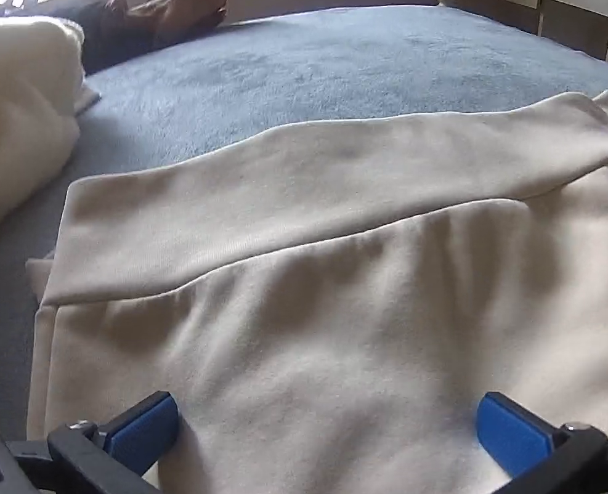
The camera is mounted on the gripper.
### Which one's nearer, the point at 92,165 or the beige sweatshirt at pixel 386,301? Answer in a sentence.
Of the beige sweatshirt at pixel 386,301 and the point at 92,165, the one nearer the lens is the beige sweatshirt at pixel 386,301.

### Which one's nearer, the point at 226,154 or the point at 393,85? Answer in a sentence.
Of the point at 393,85 and the point at 226,154, the one nearer the lens is the point at 226,154.

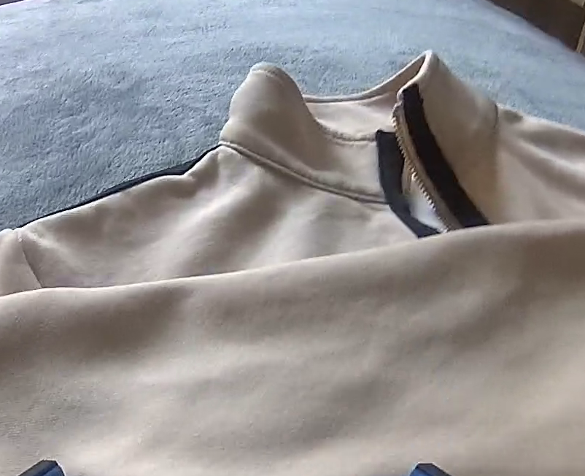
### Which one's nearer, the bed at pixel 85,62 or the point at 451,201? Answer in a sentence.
Of the point at 451,201 and the bed at pixel 85,62, the one nearer the lens is the point at 451,201.

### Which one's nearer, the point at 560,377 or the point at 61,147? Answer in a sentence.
Of the point at 61,147 and the point at 560,377, the one nearer the lens is the point at 560,377.

